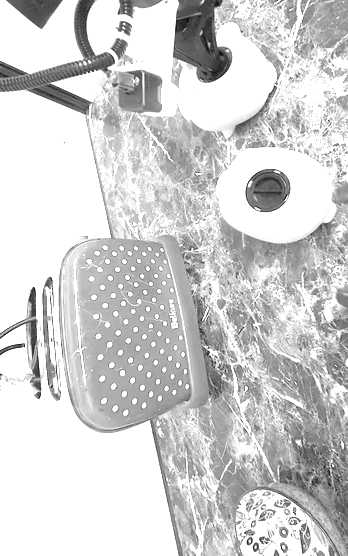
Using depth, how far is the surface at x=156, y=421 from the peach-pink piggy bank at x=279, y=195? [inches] Approx. 18.2 inches
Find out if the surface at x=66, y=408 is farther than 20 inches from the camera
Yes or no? No
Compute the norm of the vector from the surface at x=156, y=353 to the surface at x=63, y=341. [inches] Approx. 4.5 inches
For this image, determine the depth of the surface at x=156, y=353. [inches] Approx. 15.4 inches
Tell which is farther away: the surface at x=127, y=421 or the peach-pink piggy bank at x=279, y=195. The surface at x=127, y=421
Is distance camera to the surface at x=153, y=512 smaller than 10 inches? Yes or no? No
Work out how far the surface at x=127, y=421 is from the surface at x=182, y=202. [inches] Approx. 13.3 inches
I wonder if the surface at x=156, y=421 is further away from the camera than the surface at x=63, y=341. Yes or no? Yes
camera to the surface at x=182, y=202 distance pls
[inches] Approx. 18.8 inches
